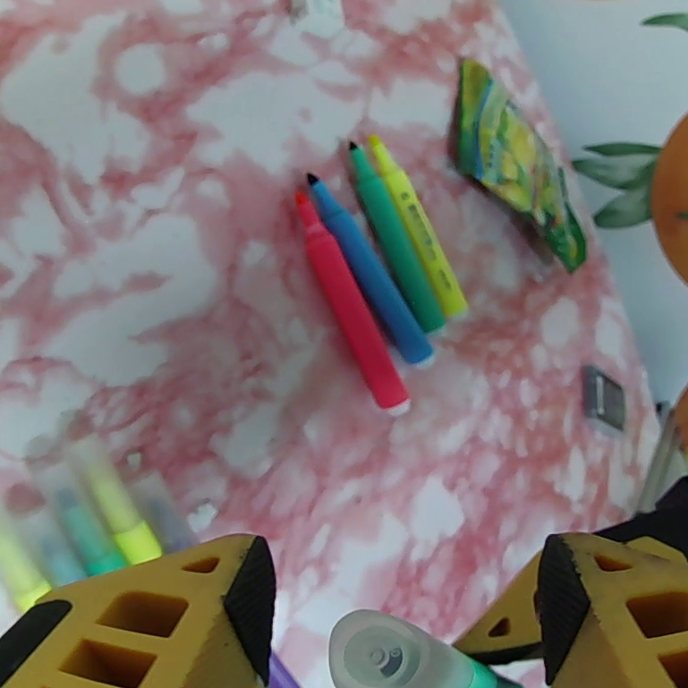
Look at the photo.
(1) If the camera may only move in a straight line, which of the pen cap at (382, 660) or the snack pouch at (502, 151) is the longer trip to bump?
Solution: The snack pouch.
(2) As seen from the camera, a string stretched from the snack pouch at (502, 151) to the gripper would run in which direction, left or right?
Solution: Left.
(3) Shifting the pen cap at (382, 660) which way, left or right in the camera view, would widen the horizontal gap between it and the snack pouch at (502, 151)?
Solution: Left.
